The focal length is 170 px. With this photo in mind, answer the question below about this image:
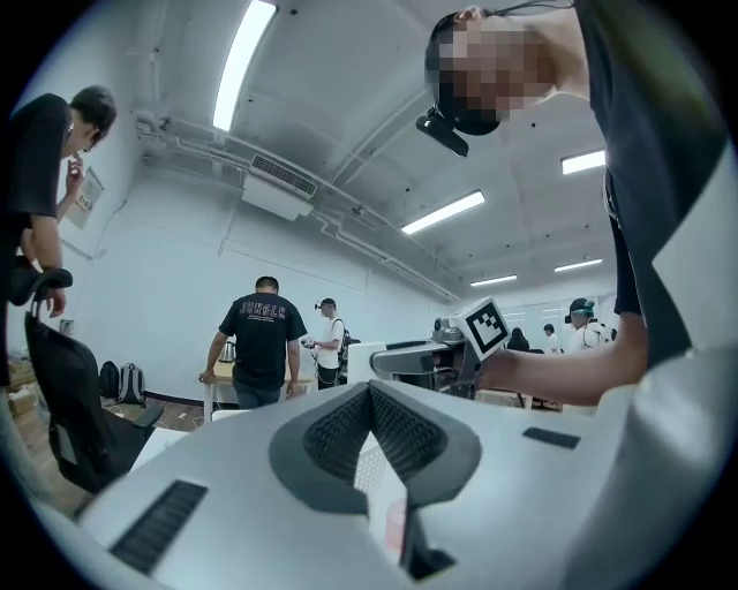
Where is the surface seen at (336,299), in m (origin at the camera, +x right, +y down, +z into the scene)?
(-0.603, 0.077, 3.164)

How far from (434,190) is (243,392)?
11.821ft

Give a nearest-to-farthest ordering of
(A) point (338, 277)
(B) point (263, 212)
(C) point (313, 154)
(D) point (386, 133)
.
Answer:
(D) point (386, 133) < (C) point (313, 154) < (B) point (263, 212) < (A) point (338, 277)

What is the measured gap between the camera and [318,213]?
2440mm

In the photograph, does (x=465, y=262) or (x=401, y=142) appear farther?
(x=465, y=262)

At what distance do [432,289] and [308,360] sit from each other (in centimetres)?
392.9

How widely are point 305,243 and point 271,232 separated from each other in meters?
0.60

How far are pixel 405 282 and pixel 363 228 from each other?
6.225 feet

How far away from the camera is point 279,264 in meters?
2.56

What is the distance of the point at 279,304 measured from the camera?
3.455 ft

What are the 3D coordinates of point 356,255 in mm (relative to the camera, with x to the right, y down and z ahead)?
(-256, -843, 3634)

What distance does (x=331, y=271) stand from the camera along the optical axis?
317.6 cm

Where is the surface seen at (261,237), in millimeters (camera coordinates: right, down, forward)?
(-1681, -891, 2399)

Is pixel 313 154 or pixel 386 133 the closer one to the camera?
pixel 386 133

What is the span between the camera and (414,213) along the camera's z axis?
131.42 inches

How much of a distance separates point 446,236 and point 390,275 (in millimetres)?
1729

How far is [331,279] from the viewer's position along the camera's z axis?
10.341ft

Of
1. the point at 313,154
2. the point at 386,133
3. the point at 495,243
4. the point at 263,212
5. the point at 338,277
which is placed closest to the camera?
the point at 386,133

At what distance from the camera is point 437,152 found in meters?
1.97

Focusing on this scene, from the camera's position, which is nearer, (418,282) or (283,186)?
(283,186)

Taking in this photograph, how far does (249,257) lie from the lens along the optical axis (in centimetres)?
226.4

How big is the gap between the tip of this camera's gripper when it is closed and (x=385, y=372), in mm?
125

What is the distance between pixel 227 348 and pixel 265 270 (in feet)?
4.25

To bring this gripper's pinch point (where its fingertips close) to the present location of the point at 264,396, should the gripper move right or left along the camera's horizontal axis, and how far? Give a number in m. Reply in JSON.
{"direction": "left", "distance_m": 0.684}

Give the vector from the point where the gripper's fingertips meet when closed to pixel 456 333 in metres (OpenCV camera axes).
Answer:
(0.105, -0.003, 0.101)

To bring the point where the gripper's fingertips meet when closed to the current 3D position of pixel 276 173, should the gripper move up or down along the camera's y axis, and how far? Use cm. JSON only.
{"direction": "up", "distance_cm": 156.9}

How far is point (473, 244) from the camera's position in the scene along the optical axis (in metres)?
4.15
